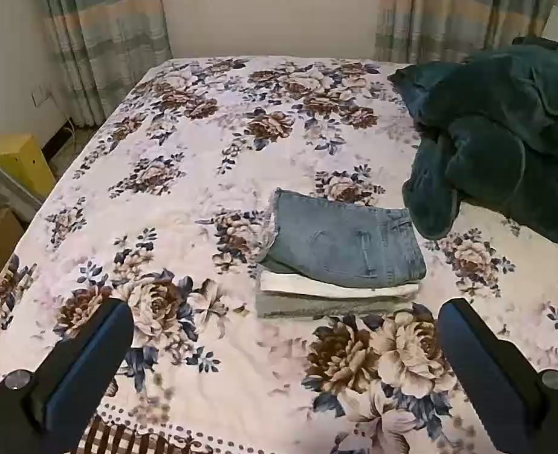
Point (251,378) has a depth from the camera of 69 cm.
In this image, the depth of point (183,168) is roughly 113 cm.
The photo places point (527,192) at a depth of 83 cm.
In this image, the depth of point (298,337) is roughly 75 cm.
